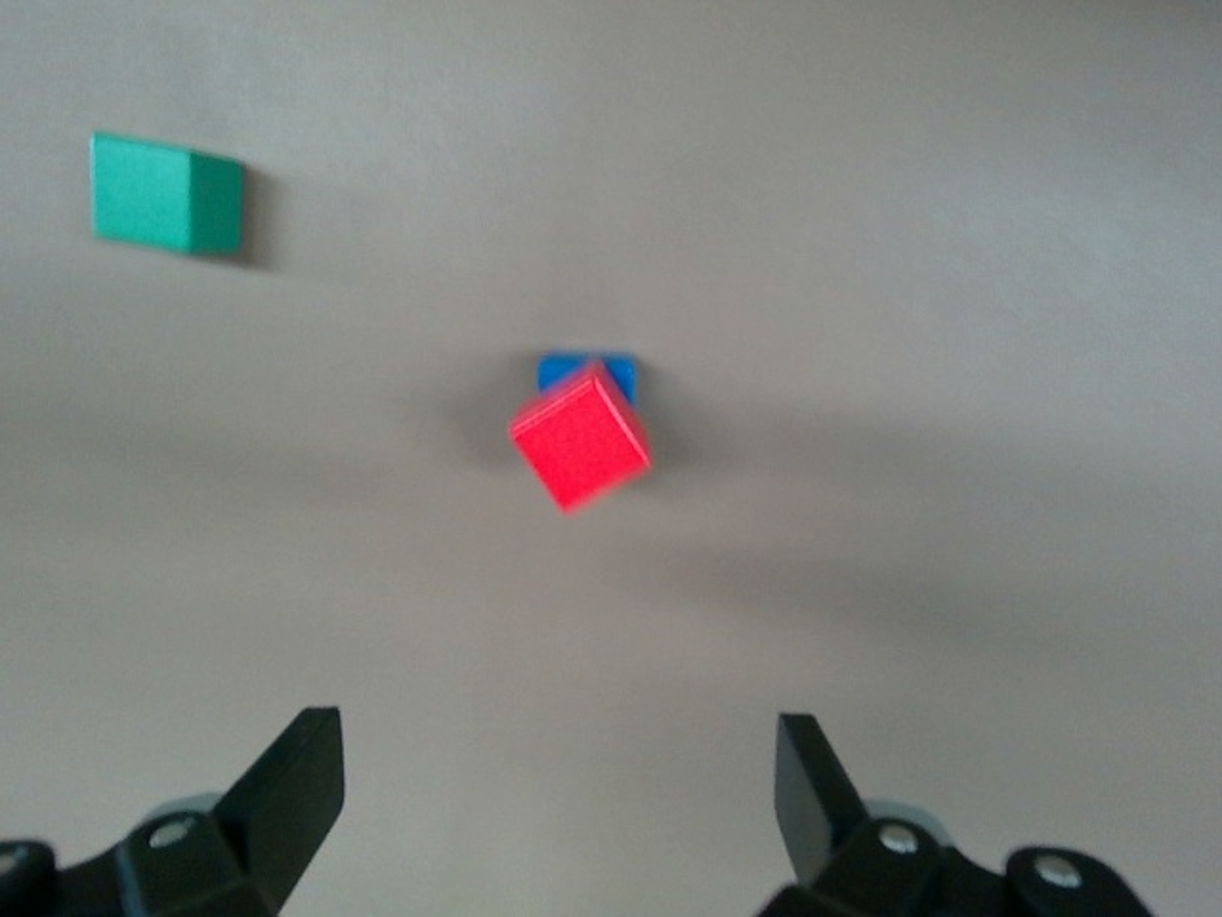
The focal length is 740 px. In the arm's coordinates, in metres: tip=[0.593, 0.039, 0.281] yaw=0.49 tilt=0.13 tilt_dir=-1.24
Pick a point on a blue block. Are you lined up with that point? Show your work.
Blue block: at (558, 367)
Spot straight below the gripper: (597, 491)
Error right in the picture ≈ -0.021 m
Error up in the picture ≈ 0.051 m
Picture right, in the arm's axes = (cos(yaw), sin(yaw)) = (cos(0.49), sin(0.49)) = (0.882, 0.471)
Picture up, in the arm's axes = (-sin(yaw), cos(yaw)) = (-0.471, 0.882)
Move = error right × picture right + error up × picture up = -0.021 × (0.882, 0.471) + 0.051 × (-0.471, 0.882) = (-0.043, 0.035) m
Target = tip + move = (0.593, 0.039) + (-0.043, 0.035) = (0.550, 0.074) m
Length of the move = √((-0.043)² + 0.035²) = 0.055 m
Lined up (within 0.02 m)? 0.055 ≥ 0.02, so no
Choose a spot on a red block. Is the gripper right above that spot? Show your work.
Red block: at (579, 434)
Spot straight below the gripper: (597, 491)
Error right in the picture ≈ -0.007 m
Error up in the picture ≈ 0.027 m
Picture right, in the arm's axes = (cos(yaw), sin(yaw)) = (cos(0.49), sin(0.49)) = (0.882, 0.471)
Picture up, in the arm's axes = (-sin(yaw), cos(yaw)) = (-0.471, 0.882)
Move = error right × picture right + error up × picture up = -0.007 × (0.882, 0.471) + 0.027 × (-0.471, 0.882) = (-0.019, 0.021) m
Target = tip + move = (0.593, 0.039) + (-0.019, 0.021) = (0.574, 0.060) m
Length of the move = √((-0.019)² + 0.021²) = 0.028 m
Lined up (within 0.02 m)? 0.028 ≥ 0.02, so no
